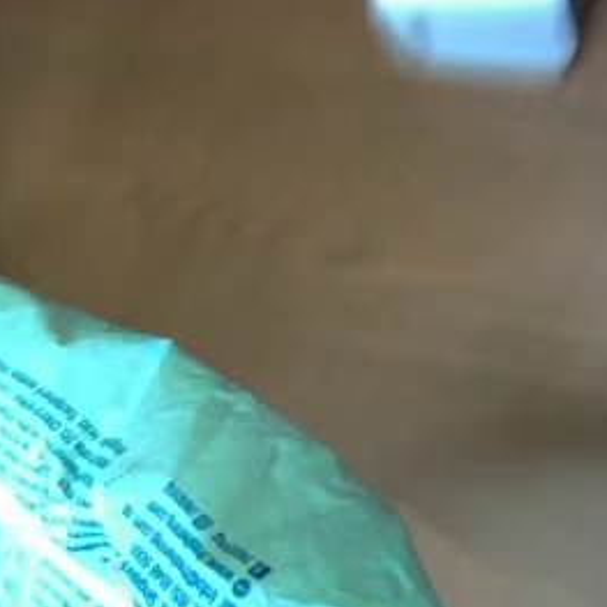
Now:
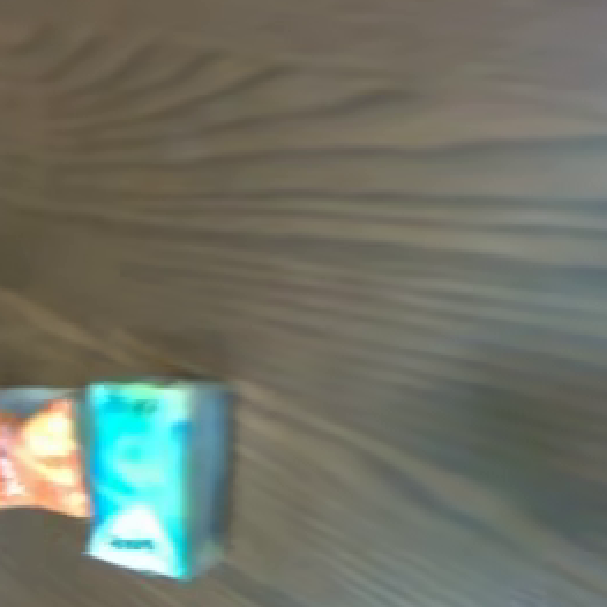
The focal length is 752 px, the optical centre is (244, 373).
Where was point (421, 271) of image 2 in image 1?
[349, 358]
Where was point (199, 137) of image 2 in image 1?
[218, 259]
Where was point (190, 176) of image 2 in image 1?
[211, 284]
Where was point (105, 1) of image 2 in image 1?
[164, 163]
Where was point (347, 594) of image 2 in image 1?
hidden
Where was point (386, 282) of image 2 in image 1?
[328, 364]
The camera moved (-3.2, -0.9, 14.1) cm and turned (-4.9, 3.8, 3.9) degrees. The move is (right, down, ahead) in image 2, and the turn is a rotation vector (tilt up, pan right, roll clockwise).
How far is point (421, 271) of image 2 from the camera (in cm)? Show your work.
Same point in image 1: (349, 358)
Lens distortion: small
Without the rotation = (349, 358) rotated by (4.9, -3.8, -3.9) degrees = (296, 288)
Parallax in x = 296 - 421 = -125 px
Pixels from centre = 296 - 244 = 52 px
Depth = (focal length * move right - pixels from centre * move ahead) / parallax = (752 * (-3.2) - 52 * 14.1) / (-125) = (-2406.4 - 733.2) / (-125) = -3139.6 / (-125) = 25.1 cm
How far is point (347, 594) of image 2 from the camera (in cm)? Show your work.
Same point in image 1: hidden, so can't triangulate
Depth ≈ 27.5 cm
